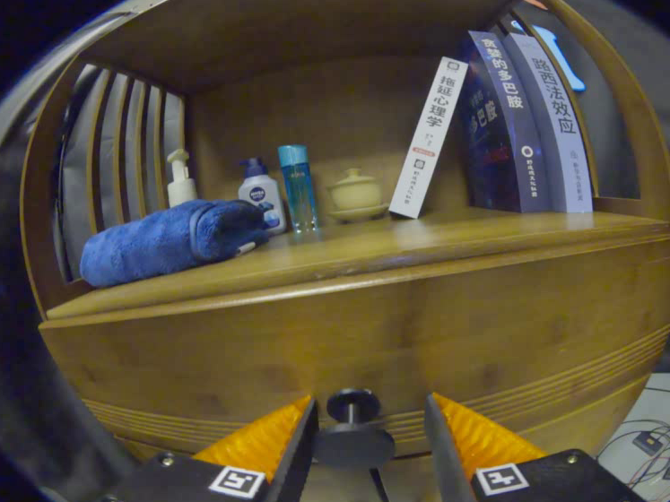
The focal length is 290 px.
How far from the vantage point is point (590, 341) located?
120mm

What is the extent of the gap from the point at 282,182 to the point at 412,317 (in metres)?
0.401

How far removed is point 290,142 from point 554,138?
0.400 m

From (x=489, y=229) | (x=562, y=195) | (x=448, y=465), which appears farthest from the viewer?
(x=562, y=195)

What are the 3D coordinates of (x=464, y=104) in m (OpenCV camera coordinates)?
(0.169, -0.247, 0.339)

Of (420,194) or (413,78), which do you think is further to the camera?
(413,78)

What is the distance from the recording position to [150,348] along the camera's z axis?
142 millimetres

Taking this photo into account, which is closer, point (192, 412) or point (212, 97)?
point (192, 412)

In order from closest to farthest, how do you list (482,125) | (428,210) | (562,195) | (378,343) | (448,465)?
(448,465) → (378,343) → (562,195) → (482,125) → (428,210)

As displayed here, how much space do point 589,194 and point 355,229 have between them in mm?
249

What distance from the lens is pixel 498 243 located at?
0.432 feet

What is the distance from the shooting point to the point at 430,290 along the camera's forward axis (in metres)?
0.125

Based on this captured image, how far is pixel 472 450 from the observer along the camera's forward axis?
70mm

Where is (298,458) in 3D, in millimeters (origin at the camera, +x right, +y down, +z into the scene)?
(-17, 83, 79)

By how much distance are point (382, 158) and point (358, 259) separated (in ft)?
1.249

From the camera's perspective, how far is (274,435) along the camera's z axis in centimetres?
9.2

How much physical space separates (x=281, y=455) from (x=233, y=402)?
0.075m

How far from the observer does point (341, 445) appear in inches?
3.78

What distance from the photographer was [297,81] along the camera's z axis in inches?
17.85

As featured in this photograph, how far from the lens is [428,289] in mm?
125

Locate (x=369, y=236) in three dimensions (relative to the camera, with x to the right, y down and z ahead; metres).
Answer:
(0.026, -0.013, 0.224)

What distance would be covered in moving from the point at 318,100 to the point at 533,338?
1.673 ft
